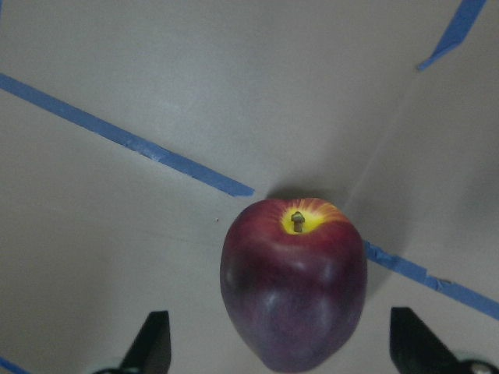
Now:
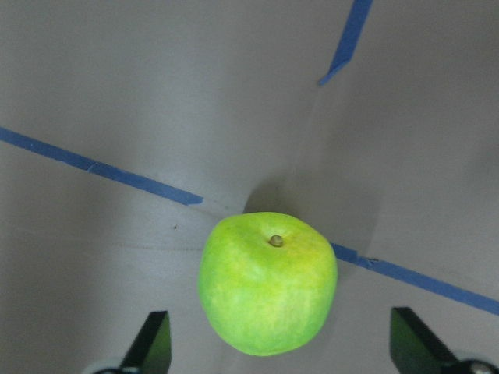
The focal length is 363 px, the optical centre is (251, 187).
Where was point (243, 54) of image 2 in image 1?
[328, 24]
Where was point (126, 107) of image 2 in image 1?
[177, 76]
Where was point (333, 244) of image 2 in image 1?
[399, 258]
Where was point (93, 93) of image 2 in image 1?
[139, 55]
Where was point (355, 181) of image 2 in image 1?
[440, 189]
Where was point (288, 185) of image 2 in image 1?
[359, 186]
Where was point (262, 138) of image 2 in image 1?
[336, 128]
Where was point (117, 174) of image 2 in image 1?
[157, 153]
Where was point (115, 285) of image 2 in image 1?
[141, 276]
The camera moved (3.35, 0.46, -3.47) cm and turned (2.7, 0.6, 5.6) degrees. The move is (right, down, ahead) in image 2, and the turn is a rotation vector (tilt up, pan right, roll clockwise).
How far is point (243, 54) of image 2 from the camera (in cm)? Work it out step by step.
Match in image 1: (328, 24)
Lens distortion: small
With the camera's turn undone = (328, 24) rotated by (-2.7, -0.6, -5.6) degrees = (307, 38)
Disparity in x = 307 - 243 = 64 px
Pixels from centre = 307 - 251 = 56 px
Depth = (focal length * move right - pixels from centre * move ahead) / disparity = (363 * 3.35 - 56 * (-3.47)) / 64 = (1216.05 - (-194.32)) / 64 = 1410.37 / 64 = 22.0 cm
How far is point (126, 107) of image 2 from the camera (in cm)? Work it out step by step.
Match in image 1: (177, 76)
Lens distortion: small
With the camera's turn undone = (177, 76) rotated by (-2.7, -0.6, -5.6) degrees = (164, 102)
Disparity in x = 164 - 126 = 38 px
Pixels from centre = 164 - 251 = -87 px
Depth = (focal length * move right - pixels from centre * move ahead) / disparity = (363 * 3.35 - (-87) * (-3.47)) / 38 = (1216.05 - 301.89) / 38 = 914.16 / 38 = 24.1 cm
